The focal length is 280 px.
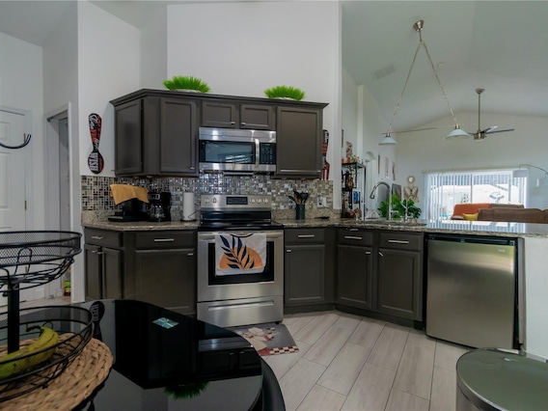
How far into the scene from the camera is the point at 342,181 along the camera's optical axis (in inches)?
147

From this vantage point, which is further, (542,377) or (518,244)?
(518,244)

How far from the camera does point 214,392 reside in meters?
0.60

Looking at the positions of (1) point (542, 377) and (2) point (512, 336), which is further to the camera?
(2) point (512, 336)

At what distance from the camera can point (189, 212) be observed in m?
3.06

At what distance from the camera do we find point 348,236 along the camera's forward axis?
288 cm

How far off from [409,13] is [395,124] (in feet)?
18.1

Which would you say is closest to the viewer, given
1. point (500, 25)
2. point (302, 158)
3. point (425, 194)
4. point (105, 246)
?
point (105, 246)

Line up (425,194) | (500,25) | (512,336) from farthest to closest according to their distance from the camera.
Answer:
(425,194)
(500,25)
(512,336)

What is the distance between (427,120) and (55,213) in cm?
992

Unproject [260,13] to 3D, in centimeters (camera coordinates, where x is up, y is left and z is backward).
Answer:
(229, 17, -340)

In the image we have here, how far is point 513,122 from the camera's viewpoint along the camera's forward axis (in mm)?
8357

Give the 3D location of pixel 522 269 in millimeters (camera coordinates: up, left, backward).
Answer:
(-471, -1823, -2114)

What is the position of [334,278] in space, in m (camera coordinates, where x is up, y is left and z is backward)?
(-0.76, -0.63, -2.98)

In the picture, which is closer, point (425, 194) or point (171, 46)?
point (171, 46)

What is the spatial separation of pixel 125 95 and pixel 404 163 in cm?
913

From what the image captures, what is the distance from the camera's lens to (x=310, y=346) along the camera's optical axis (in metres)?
2.29

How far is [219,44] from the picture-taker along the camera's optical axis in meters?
3.33

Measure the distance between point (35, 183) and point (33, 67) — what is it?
4.58 feet

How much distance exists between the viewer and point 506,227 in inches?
97.3

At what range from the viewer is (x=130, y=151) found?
9.89 feet

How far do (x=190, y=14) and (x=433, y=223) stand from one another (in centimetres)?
351

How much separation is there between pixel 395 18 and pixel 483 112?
6.65 metres
